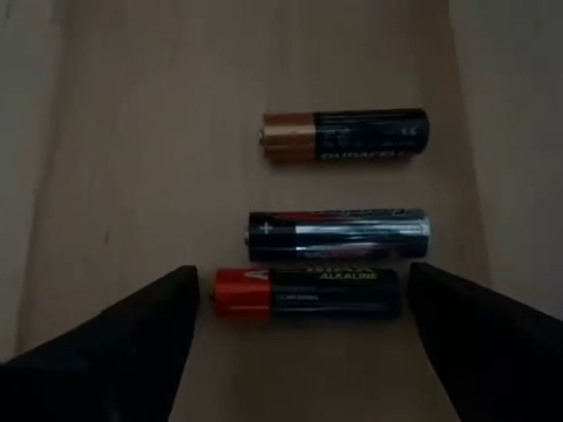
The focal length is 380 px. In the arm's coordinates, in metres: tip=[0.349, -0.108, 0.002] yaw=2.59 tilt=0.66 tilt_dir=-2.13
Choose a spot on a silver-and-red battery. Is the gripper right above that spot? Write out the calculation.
Silver-and-red battery: at (339, 235)
Where the gripper would land: (306, 280)
Gap right in the picture ≈ 0.008 m
Gap up in the picture ≈ 0.011 m
Picture right, in the arm's axes = (cos(yaw), sin(yaw)) = (cos(2.59), sin(2.59)) = (-0.852, 0.524)
Picture up, in the arm's axes = (-sin(yaw), cos(yaw)) = (-0.524, -0.852)
Move = gap right · picture right + gap up · picture up = 0.008 · (-0.852, 0.524) + 0.011 · (-0.524, -0.852) = (-0.013, -0.005) m
New position = tip + move = (0.349, -0.108) + (-0.013, -0.005) = (0.336, -0.113) m
Length of the move = √((-0.013)² + (-0.005)²) = 0.014 m
Lined up (within 0.02 m)? 0.014 < 0.02, so yes
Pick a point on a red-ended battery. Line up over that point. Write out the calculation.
Red-ended battery: at (306, 292)
Where the gripper would land: (306, 280)
Gap right in the picture ≈ -0.001 m
Gap up in the picture ≈ -0.004 m
Picture right, in the arm's axes = (cos(yaw), sin(yaw)) = (cos(2.59), sin(2.59)) = (-0.852, 0.524)
Picture up, in the arm's axes = (-sin(yaw), cos(yaw)) = (-0.524, -0.852)
Move = gap right · picture right + gap up · picture up = -0.001 · (-0.852, 0.524) + (-0.004) · (-0.524, -0.852) = (0.003, 0.003) m
New position = tip + move = (0.349, -0.108) + (0.003, 0.003) = (0.352, -0.105) m
Length of the move = √(0.003² + 0.003²) = 0.004 m
Lined up before moving (within 0.02 m)? 0.004 < 0.02, so yes
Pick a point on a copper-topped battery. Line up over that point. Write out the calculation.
Copper-topped battery: at (345, 136)
Where the gripper would land: (306, 280)
Gap right in the picture ≈ 0.011 m
Gap up in the picture ≈ 0.040 m
Picture right, in the arm's axes = (cos(yaw), sin(yaw)) = (cos(2.59), sin(2.59)) = (-0.852, 0.524)
Picture up, in the arm's axes = (-sin(yaw), cos(yaw)) = (-0.524, -0.852)
Move = gap right · picture right + gap up · picture up = 0.011 · (-0.852, 0.524) + 0.040 · (-0.524, -0.852) = (-0.030, -0.028) m
New position = tip + move = (0.349, -0.108) + (-0.030, -0.028) = (0.319, -0.136) m
Length of the move = √((-0.030)² + (-0.028)²) = 0.041 m
Lined up before moving (within 0.02 m)? 0.041 ≥ 0.02, so no
